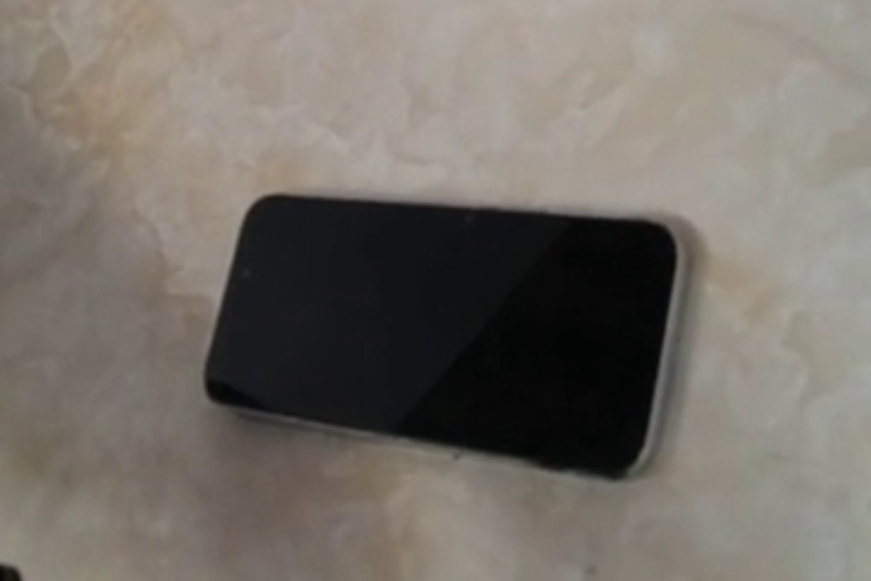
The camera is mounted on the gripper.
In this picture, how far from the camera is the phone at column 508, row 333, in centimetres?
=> 33.7 cm
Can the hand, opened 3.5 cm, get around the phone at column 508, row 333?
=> no
